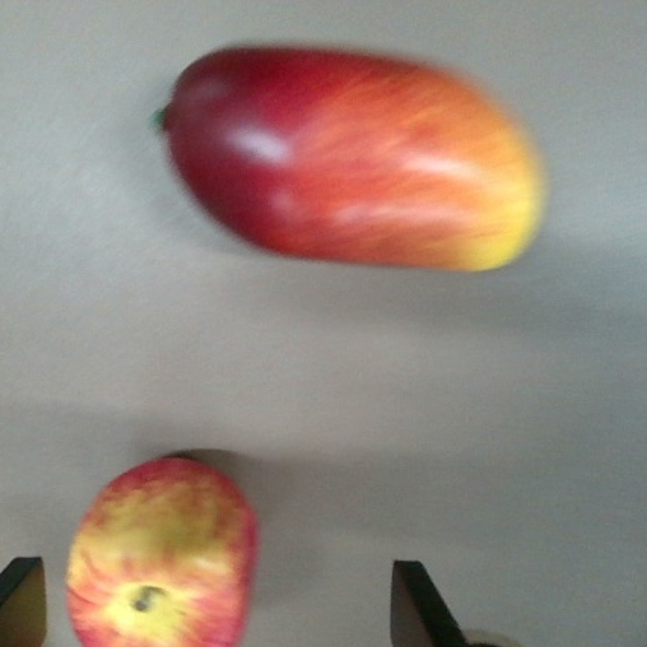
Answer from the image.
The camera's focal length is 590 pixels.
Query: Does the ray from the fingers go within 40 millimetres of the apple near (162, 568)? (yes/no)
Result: Yes
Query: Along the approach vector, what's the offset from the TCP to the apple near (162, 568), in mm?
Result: The approach depth from the fingertips to the apple near (162, 568) is about 27 millimetres.
